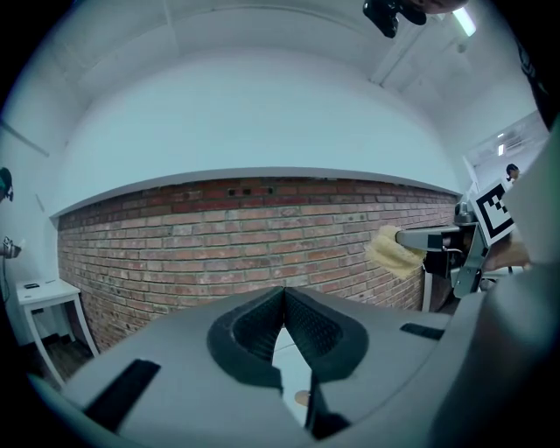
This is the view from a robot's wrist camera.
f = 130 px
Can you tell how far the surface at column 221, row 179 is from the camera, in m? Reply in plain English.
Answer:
It's roughly 0.62 meters from the lens.
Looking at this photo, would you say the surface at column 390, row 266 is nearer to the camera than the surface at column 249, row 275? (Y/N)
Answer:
Y.
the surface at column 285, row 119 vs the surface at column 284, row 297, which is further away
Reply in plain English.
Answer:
That would be the surface at column 285, row 119.
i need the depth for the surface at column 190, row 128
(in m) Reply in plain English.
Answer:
0.49 meters from the camera.
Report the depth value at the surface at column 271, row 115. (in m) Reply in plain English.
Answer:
I'd estimate 0.57 meters.
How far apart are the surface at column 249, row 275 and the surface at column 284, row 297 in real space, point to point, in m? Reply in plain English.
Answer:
About 0.53 meters.
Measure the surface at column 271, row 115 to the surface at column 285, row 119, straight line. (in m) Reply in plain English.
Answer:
They're about 0.08 meters apart.
